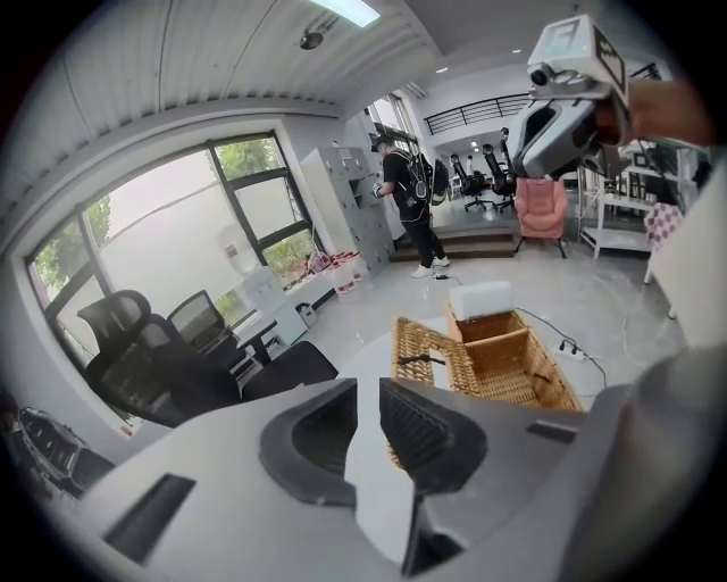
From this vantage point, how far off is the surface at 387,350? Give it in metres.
The camera is 0.42 m from the surface at 387,350.

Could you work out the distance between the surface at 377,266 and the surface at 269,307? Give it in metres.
~1.64 m

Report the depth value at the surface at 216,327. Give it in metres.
Depth: 1.26 m.

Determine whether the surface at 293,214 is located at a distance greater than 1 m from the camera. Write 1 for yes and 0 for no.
1

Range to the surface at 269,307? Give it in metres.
Somewhere near 1.55 m.

